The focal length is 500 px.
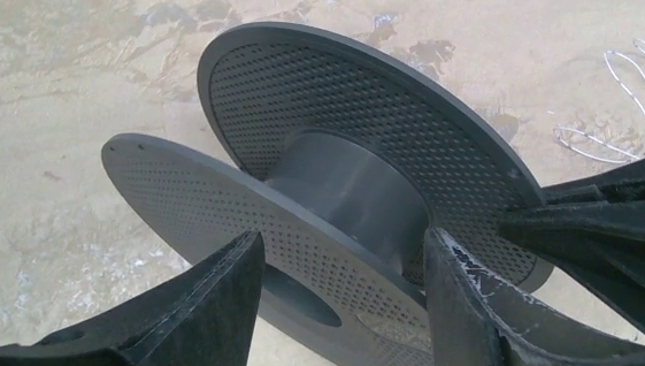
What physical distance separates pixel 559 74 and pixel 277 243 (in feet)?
1.089

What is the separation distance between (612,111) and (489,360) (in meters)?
0.398

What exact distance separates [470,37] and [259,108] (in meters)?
0.258

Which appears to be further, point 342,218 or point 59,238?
point 59,238

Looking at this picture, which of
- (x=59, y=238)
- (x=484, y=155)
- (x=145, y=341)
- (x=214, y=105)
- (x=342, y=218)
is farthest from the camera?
(x=59, y=238)

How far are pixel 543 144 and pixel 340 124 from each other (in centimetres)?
24.0

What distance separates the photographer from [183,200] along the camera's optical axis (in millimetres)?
185

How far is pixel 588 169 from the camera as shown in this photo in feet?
1.209

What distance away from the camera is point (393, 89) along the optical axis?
172mm

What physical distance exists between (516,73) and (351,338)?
278 mm

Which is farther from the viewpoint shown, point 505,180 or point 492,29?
point 492,29

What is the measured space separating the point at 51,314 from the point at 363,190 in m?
0.235

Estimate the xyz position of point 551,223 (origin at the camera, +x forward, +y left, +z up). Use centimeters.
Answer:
(17.1, -8.2, -1.5)

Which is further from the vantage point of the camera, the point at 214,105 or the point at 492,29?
the point at 492,29

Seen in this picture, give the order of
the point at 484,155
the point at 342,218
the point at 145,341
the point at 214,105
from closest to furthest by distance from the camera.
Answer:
1. the point at 145,341
2. the point at 484,155
3. the point at 342,218
4. the point at 214,105

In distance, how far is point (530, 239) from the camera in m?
0.186

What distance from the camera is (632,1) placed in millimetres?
427

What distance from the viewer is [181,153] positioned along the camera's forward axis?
0.155 metres

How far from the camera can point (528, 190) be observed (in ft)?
0.578

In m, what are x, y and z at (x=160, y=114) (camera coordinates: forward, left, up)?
(0.374, 0.119, 0.051)

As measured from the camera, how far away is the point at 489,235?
0.207 meters

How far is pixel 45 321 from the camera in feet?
1.063

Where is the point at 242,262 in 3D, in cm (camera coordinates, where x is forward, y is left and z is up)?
(11.8, 1.8, -1.8)
